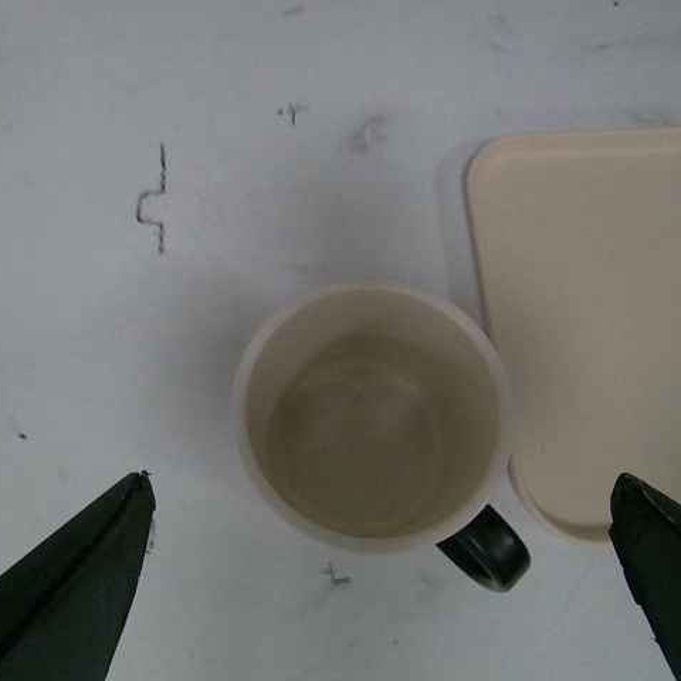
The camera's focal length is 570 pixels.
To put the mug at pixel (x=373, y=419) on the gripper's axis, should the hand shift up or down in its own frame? down
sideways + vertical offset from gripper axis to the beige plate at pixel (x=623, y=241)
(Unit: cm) 16.1cm right, 3.5cm down
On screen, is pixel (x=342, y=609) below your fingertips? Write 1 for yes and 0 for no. 1
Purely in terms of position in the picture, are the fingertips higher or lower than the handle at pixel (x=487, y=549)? higher
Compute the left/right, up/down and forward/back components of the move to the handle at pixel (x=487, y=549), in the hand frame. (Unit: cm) 5.0cm right, 8.9cm down, 5.8cm forward
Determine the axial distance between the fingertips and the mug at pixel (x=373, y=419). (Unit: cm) about 14.6cm
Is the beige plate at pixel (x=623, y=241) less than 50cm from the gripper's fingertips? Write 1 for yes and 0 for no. 1
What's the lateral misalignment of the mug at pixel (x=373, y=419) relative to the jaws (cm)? 1.8cm right
